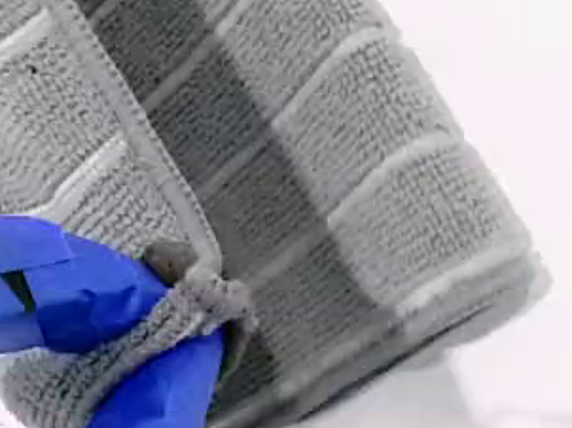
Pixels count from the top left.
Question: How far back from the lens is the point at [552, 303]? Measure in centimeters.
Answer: 19.1

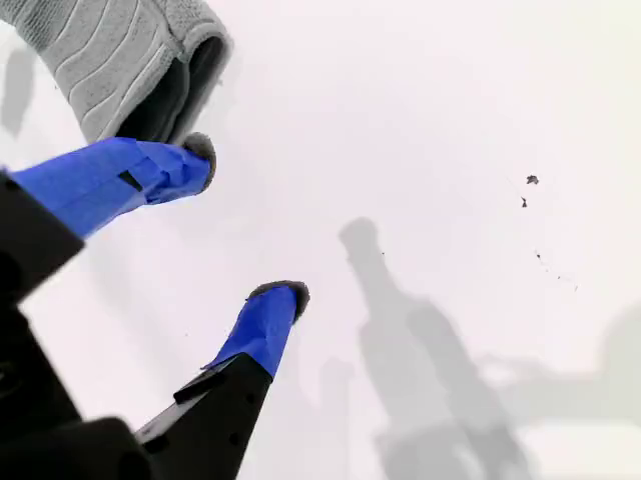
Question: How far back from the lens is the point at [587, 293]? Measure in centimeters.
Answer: 17.2

